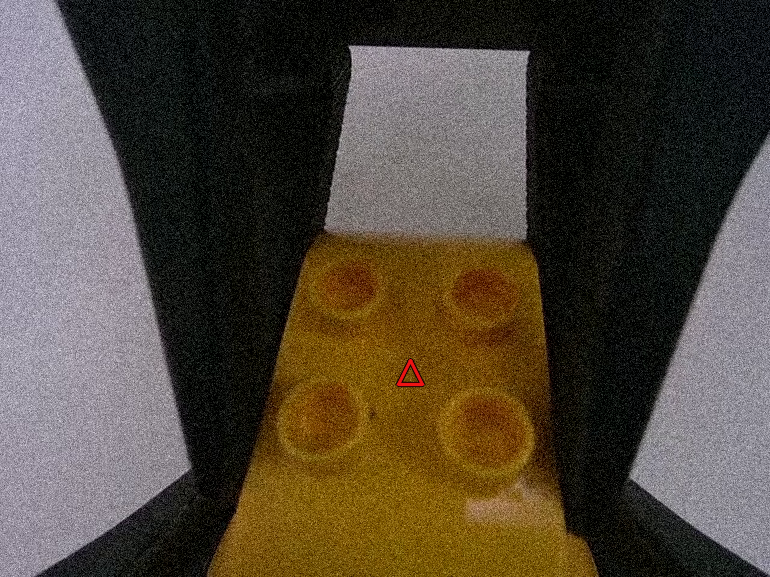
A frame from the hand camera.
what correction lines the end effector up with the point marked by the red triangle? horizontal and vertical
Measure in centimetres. right 0.1, then up 4.0
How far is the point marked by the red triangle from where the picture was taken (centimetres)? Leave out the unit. 5.5
